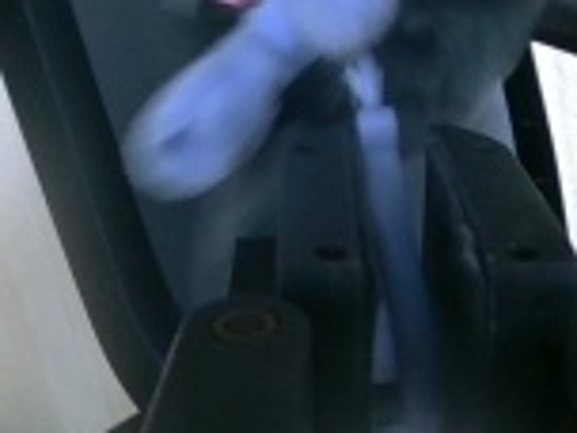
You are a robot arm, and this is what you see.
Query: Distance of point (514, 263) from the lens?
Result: 0.075 m
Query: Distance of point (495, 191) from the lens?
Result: 0.089 m
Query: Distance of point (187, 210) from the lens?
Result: 0.286 m
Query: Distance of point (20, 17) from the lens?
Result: 0.266 m
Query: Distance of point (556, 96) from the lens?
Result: 0.269 m
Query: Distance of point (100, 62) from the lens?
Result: 0.274 m
